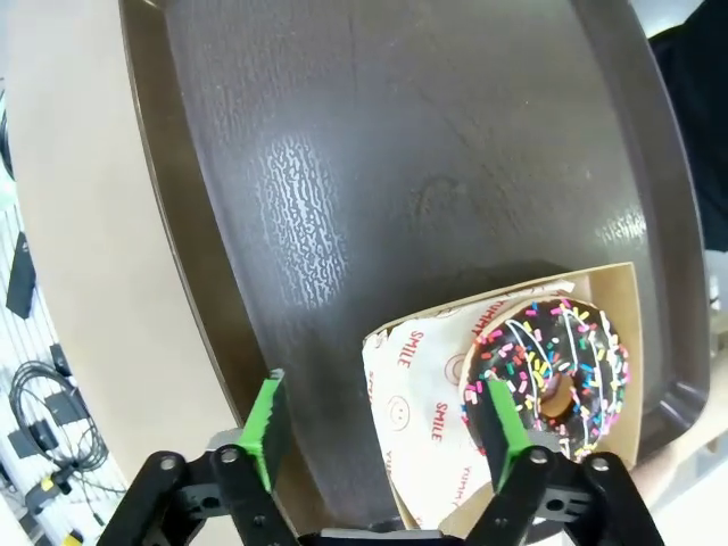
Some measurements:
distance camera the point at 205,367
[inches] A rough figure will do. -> About 17 inches from the camera.
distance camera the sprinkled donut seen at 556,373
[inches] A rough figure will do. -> About 7 inches from the camera.
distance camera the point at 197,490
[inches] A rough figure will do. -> About 3 inches from the camera.
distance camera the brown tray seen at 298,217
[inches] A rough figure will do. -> About 8 inches from the camera.
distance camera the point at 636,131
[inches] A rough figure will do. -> About 9 inches from the camera.
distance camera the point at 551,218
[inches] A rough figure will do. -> About 9 inches from the camera.
